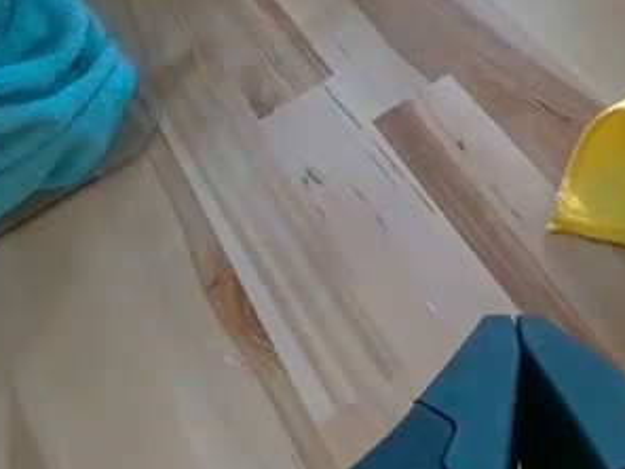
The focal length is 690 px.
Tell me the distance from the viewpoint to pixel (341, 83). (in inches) About 13.6in.
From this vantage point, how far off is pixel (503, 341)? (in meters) About 0.091m.
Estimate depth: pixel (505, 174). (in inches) About 11.3in.
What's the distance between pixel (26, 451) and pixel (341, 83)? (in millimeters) About 210mm.
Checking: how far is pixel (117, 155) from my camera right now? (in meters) About 0.369m.
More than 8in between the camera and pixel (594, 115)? Yes.
